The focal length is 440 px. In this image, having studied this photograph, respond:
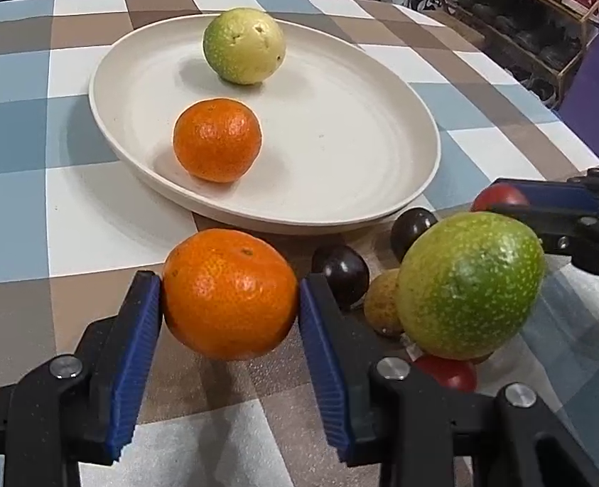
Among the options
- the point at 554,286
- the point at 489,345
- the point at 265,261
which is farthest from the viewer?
the point at 554,286

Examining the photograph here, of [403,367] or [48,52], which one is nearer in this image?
[403,367]

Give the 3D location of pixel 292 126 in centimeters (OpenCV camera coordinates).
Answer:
(-0.4, -6.9, 25.5)

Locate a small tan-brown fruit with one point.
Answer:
(384, 312)

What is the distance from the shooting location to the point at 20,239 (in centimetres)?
18.1

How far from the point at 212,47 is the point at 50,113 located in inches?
4.62

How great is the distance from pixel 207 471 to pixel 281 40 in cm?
24.6

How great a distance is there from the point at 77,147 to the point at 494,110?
36.0 cm

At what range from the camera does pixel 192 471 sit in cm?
14.5

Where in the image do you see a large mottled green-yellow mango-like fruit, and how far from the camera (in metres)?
[471,287], 0.138 metres

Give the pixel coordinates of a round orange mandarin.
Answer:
(229, 294)

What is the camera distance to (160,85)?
0.272 metres

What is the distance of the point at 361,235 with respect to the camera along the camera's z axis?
0.241 metres

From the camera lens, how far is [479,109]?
36.7 centimetres

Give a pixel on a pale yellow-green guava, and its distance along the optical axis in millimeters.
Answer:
(244, 45), 252 millimeters

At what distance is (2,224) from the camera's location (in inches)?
7.19

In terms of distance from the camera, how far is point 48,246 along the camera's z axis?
0.185 meters

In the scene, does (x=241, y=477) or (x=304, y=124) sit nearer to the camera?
(x=241, y=477)

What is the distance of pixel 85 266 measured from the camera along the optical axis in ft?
0.608

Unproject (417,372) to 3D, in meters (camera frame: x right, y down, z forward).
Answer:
(0.024, 0.026, 0.082)

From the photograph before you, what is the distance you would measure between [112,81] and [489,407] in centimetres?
26.9
